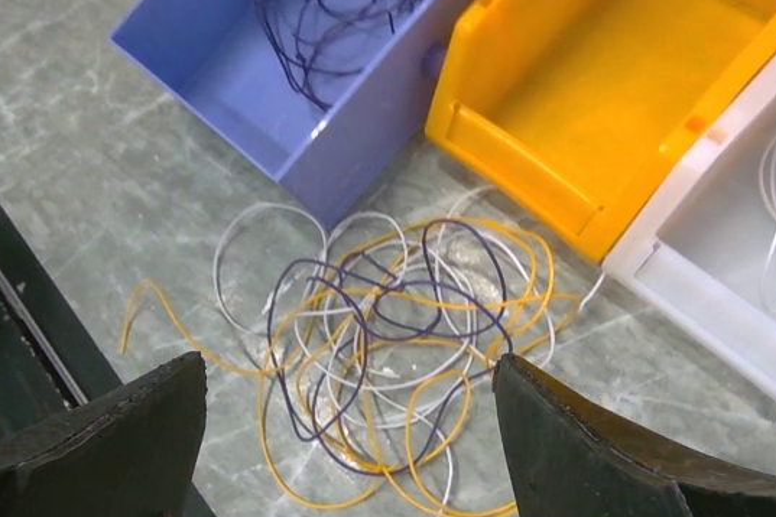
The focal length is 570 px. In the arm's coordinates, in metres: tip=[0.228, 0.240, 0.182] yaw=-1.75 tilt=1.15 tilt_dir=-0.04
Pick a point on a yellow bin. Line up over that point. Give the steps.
Yellow bin: pixel (591, 62)
Spot straight below the gripper: (458, 409)
Offset right in the picture ≈ 0.086 m
Offset up in the picture ≈ 0.197 m
Picture right, in the arm's axes = (cos(yaw), sin(yaw)) = (cos(-1.75), sin(-1.75)) = (-0.178, -0.984)
Picture up, in the arm's axes = (-sin(yaw), cos(yaw)) = (0.984, -0.178)
Move = offset right × picture right + offset up × picture up = 0.086 × (-0.178, -0.984) + 0.197 × (0.984, -0.178) = (0.179, -0.120) m
New position = tip + move = (0.228, 0.240) + (0.179, -0.120) = (0.407, 0.120) m
Length of the move = √(0.179² + (-0.120)²) = 0.216 m
Already lined up (within 0.02 m)? 0.216 ≥ 0.02, so no
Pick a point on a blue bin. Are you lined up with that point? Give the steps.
Blue bin: pixel (192, 32)
Spot straight below the gripper: (458, 409)
Offset right in the picture ≈ -0.167 m
Offset up in the picture ≈ 0.256 m
Picture right, in the arm's axes = (cos(yaw), sin(yaw)) = (cos(-1.75), sin(-1.75)) = (-0.178, -0.984)
Picture up, in the arm's axes = (-sin(yaw), cos(yaw)) = (0.984, -0.178)
Move = offset right × picture right + offset up × picture up = -0.167 × (-0.178, -0.984) + 0.256 × (0.984, -0.178) = (0.282, 0.119) m
New position = tip + move = (0.228, 0.240) + (0.282, 0.119) = (0.510, 0.359) m
Length of the move = √(0.282² + 0.119²) = 0.306 m
Lined up (within 0.02 m)? 0.306 ≥ 0.02, so no
